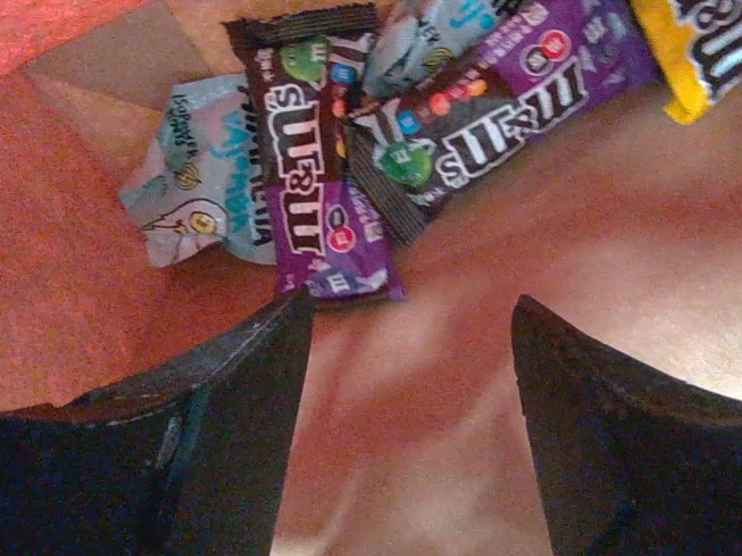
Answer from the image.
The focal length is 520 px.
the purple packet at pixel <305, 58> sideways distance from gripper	left: 4 cm
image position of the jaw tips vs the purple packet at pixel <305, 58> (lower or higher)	lower
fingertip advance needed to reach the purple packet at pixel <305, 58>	11 cm
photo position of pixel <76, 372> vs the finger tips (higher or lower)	lower
